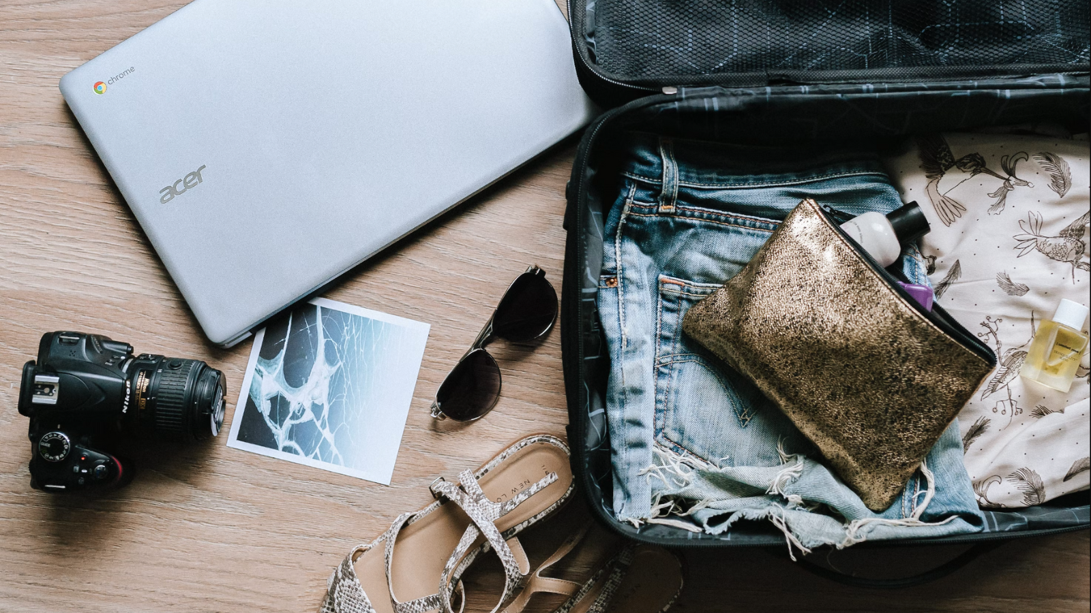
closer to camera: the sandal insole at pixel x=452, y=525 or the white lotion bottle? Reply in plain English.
The white lotion bottle, it seems.
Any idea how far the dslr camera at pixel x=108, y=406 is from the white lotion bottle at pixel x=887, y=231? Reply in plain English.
They're about 0.551 metres apart.
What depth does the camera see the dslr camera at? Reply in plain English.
Approximately 0.489 metres.
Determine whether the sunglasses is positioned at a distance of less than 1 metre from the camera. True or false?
True
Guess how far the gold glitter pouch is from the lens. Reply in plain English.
It's about 0.471 metres away.
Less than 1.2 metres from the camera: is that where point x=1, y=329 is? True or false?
True
